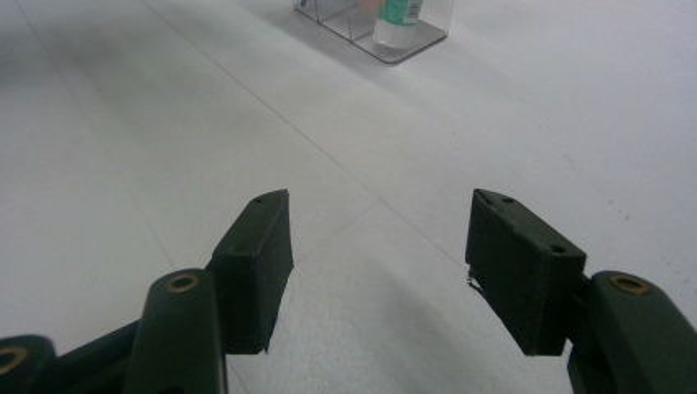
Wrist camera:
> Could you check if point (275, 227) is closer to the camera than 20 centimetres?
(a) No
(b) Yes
(b) Yes
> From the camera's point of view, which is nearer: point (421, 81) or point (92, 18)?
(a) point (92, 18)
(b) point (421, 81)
(b) point (421, 81)
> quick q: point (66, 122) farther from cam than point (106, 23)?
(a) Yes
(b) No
(b) No
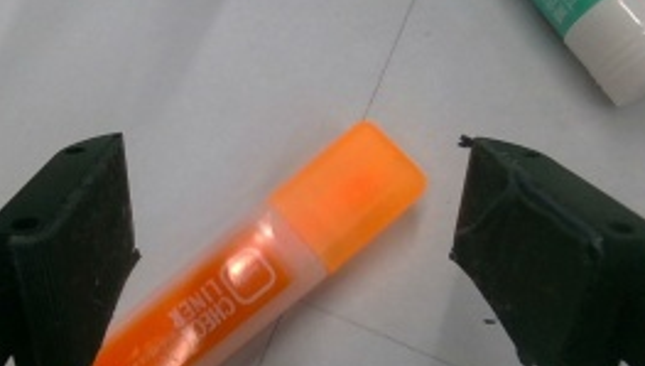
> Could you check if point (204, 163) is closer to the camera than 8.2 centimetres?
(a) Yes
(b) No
(b) No
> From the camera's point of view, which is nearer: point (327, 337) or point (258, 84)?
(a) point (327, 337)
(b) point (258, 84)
(a) point (327, 337)
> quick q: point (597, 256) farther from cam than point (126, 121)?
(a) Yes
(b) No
(b) No
